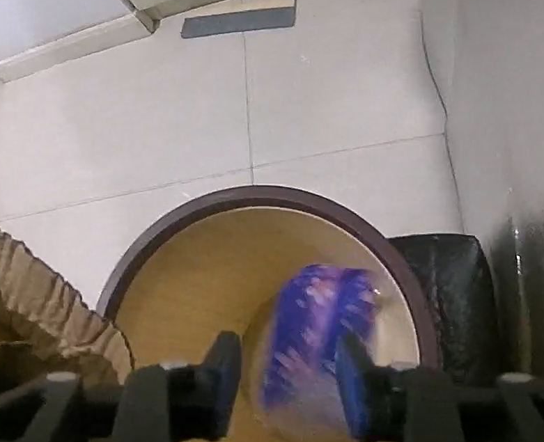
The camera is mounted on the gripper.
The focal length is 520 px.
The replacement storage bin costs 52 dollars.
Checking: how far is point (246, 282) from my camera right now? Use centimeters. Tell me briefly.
Estimated at 49.8 centimetres.
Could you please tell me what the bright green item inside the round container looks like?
The item inside the round container is actually blue and purple rather than green, and it looks shiny.
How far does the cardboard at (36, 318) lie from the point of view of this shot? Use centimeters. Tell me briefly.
20.7 centimetres from the camera.
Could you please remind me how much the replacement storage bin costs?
52 dollars
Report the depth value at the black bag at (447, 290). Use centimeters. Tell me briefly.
Around 54.9 centimetres.
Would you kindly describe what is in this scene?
The camera looks down on a round container with a dark rim and a tan inside, holding a shiny blue and purple item. It stands on a pale tiled floor, with a piece of brown cardboard to the left and a soft-looking black object to the right. Black gripper fingers are visible along the bottom edge.
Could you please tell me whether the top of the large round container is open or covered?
The top of the round container is open.
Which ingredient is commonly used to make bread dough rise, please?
Yeast
